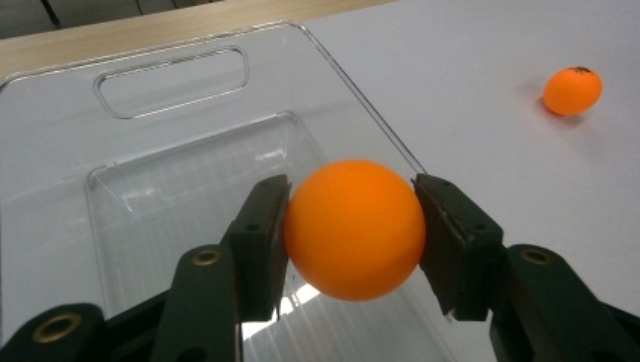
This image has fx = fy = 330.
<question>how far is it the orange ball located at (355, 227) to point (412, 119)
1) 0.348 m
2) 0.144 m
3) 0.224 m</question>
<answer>3</answer>
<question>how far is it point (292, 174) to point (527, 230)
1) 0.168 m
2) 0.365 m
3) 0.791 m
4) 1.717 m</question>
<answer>1</answer>
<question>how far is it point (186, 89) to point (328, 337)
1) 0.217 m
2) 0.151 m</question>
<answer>1</answer>
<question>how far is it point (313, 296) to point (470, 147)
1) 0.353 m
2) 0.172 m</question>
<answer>2</answer>
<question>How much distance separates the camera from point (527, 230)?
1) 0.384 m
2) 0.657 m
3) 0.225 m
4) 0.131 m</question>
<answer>3</answer>
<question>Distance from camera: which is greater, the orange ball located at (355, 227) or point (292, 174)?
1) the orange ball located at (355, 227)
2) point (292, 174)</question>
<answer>2</answer>
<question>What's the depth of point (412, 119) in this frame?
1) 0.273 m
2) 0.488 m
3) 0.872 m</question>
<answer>1</answer>
